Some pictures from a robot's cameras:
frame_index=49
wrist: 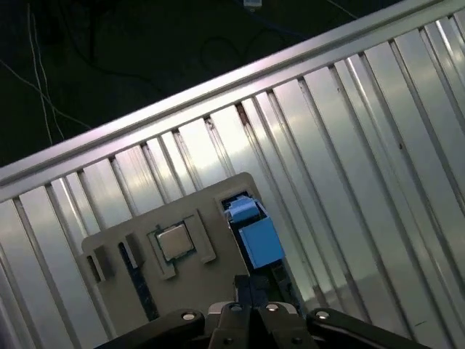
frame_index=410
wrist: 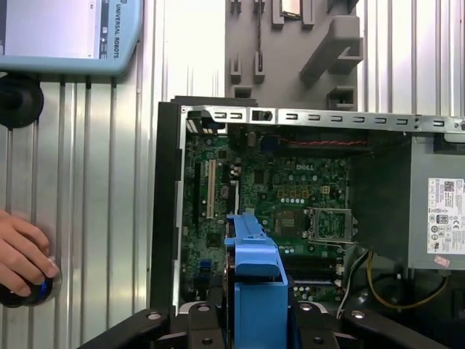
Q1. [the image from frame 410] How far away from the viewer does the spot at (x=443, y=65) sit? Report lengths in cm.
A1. 46.3 centimeters

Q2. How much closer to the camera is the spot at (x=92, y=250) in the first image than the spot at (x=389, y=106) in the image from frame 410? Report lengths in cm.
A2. 15.8 centimeters

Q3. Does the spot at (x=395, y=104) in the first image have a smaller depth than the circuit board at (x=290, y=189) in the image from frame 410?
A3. yes

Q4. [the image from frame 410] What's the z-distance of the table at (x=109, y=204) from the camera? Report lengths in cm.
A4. 44.6 centimeters

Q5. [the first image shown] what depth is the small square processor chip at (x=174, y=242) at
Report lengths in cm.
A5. 31.4 centimeters

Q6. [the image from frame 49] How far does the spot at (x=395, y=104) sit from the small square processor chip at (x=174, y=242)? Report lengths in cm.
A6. 30.5 centimeters

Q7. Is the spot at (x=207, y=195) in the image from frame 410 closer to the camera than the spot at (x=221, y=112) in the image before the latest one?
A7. no

